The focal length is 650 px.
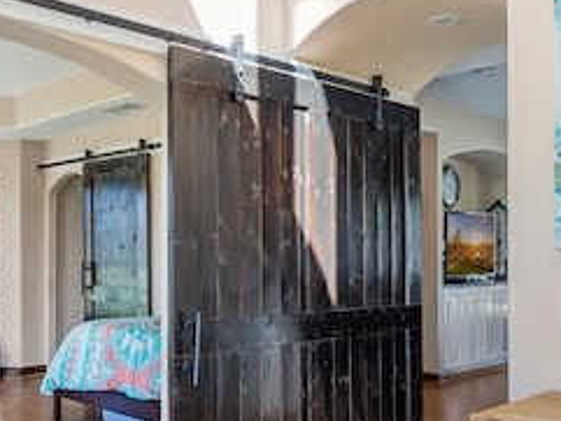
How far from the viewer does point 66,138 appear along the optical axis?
706 centimetres

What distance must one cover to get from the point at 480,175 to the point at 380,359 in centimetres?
602

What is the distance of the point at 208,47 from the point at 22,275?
4.64m

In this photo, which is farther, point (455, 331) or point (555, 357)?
point (455, 331)

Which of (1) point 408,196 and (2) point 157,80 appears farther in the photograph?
(1) point 408,196

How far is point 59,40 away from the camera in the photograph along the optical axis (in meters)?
2.82

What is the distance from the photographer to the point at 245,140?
3409mm

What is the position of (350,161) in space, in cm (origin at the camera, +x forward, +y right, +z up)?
(405, 37, 28)

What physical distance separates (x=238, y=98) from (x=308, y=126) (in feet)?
1.78

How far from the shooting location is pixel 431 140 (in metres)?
7.53

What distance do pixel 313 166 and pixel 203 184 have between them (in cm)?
84

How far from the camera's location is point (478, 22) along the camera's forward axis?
410 centimetres

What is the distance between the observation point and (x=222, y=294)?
3220 millimetres

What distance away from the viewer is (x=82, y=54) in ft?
9.67

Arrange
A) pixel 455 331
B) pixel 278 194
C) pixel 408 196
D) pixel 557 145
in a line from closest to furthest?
pixel 557 145 → pixel 278 194 → pixel 408 196 → pixel 455 331

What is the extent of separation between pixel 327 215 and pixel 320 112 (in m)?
0.59

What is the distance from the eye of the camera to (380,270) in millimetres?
4215

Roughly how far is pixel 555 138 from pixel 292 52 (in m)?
1.58

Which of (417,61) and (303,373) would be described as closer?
(303,373)

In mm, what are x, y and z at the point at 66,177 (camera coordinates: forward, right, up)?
(7264, -2504, 382)

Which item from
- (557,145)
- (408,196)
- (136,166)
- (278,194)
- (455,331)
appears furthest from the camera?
(455,331)

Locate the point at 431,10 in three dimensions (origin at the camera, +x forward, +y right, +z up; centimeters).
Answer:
(389, 77, 109)

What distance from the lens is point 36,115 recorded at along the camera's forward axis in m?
6.30
